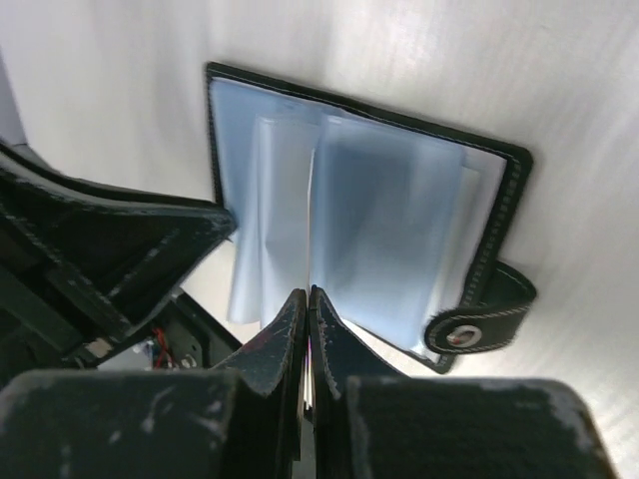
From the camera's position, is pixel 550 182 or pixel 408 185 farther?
pixel 408 185

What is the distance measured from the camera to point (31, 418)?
0.031m

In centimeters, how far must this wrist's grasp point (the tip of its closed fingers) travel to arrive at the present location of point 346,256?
3.4

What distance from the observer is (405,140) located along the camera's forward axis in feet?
0.454

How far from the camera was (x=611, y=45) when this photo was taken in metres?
0.099

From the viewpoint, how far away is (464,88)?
0.125m

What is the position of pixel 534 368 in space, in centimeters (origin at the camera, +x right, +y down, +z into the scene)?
(8.1, 4.8, 14.7)

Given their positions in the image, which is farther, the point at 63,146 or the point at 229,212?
the point at 63,146

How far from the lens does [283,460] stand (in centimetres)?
6.0

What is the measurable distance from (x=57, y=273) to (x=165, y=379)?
157mm

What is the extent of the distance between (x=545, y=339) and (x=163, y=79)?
240 millimetres

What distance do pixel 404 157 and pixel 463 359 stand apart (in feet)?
0.298

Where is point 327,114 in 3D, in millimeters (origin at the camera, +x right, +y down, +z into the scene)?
(3, -51, 156)

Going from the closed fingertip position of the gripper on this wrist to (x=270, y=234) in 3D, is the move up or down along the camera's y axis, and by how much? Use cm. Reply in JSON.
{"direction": "up", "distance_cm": 2.4}

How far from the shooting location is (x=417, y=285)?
0.158 meters

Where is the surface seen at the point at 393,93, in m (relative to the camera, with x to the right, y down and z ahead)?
(0.027, -0.054, 0.142)

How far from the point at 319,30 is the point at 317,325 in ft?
0.380

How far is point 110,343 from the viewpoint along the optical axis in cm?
17.9

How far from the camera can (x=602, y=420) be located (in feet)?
0.450

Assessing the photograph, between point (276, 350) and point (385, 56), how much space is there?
109mm

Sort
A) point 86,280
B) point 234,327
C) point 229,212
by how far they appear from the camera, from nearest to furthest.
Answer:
point 86,280 → point 229,212 → point 234,327

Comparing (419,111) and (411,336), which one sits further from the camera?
(411,336)

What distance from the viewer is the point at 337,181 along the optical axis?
16.2 centimetres

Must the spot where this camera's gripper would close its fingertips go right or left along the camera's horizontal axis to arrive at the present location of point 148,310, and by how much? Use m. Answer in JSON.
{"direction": "left", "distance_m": 0.082}

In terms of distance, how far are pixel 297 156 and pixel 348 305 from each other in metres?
0.075

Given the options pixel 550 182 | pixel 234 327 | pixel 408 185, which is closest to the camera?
pixel 550 182

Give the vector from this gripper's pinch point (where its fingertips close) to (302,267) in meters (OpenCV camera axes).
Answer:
(-0.004, -0.008, 0.035)
